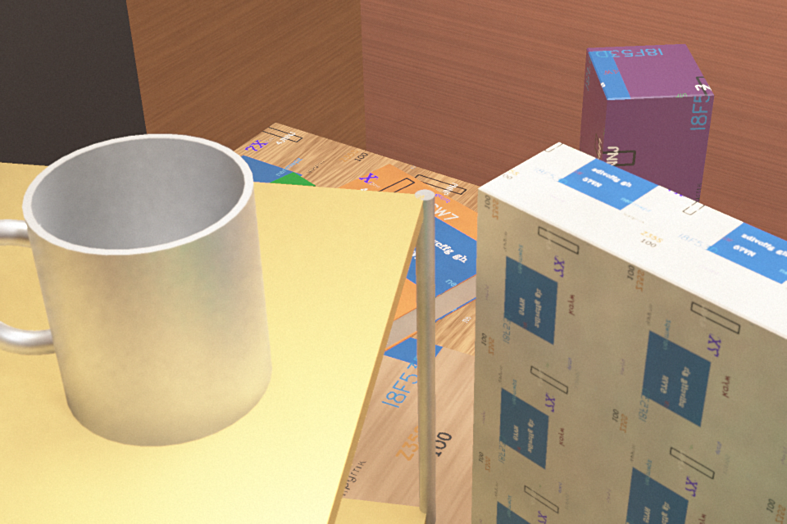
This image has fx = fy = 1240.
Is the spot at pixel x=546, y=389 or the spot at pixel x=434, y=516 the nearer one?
Looks like the spot at pixel x=546, y=389.
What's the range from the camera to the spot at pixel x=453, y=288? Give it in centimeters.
It's 91.5 cm away.
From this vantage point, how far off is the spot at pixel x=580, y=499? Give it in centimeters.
Estimated at 56.7 cm.
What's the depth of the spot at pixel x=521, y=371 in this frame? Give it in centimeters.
I'd estimate 55.8 cm.
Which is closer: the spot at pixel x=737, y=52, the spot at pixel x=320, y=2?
the spot at pixel x=737, y=52
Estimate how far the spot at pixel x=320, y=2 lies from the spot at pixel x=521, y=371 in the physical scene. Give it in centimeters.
Best guess: 289.8 cm.
